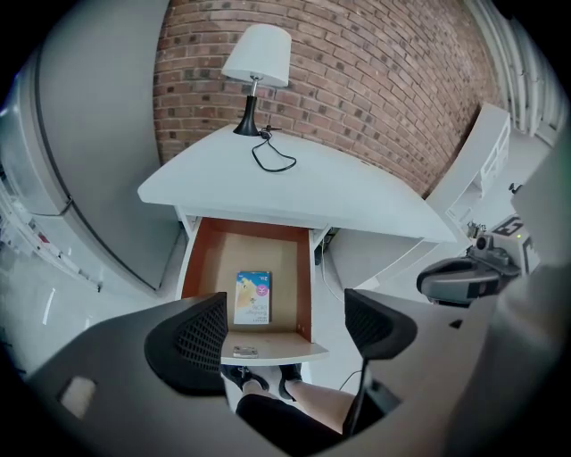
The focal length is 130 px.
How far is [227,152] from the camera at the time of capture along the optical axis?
27.2 cm

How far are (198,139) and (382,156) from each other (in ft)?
3.619

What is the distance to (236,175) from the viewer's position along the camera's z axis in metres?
0.212

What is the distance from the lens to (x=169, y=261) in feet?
2.302

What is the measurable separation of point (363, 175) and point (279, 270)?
1.517 feet

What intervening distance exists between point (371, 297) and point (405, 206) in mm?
536

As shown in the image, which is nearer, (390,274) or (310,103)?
(310,103)

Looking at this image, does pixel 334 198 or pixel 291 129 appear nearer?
pixel 334 198

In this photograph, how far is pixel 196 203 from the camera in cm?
15.1

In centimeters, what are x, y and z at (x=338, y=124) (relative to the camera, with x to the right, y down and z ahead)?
(26.8, -53.6, 58.7)

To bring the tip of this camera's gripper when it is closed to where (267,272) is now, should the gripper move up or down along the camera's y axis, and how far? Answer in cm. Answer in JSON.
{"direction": "down", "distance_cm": 7.5}

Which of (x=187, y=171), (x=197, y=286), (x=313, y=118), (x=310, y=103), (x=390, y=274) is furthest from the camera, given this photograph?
(x=390, y=274)

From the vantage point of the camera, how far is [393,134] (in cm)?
61.9

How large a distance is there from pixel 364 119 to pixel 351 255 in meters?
0.860

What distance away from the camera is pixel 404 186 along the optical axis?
0.696 metres

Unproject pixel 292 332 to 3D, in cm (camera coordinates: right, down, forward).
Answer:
(1.3, 28.9, 31.2)

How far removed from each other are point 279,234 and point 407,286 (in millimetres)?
1604

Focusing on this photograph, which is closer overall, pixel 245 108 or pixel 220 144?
pixel 220 144

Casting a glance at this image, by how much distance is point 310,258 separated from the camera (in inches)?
12.89

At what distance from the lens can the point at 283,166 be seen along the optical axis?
28.2 cm

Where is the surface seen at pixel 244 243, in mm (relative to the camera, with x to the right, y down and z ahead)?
(-129, 52, 398)

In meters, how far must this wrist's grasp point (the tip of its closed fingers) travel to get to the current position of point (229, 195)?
0.144

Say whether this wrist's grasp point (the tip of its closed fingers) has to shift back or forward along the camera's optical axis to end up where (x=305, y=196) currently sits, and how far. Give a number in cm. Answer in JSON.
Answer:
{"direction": "forward", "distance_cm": 11.2}

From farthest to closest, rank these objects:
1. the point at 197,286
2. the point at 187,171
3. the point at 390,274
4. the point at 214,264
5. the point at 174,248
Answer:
1. the point at 390,274
2. the point at 174,248
3. the point at 214,264
4. the point at 197,286
5. the point at 187,171

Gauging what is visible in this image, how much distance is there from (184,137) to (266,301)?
829 millimetres

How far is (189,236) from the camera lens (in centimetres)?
27.1

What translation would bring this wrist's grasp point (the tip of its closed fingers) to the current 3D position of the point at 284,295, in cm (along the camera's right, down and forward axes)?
(-1.7, 14.5, 25.0)
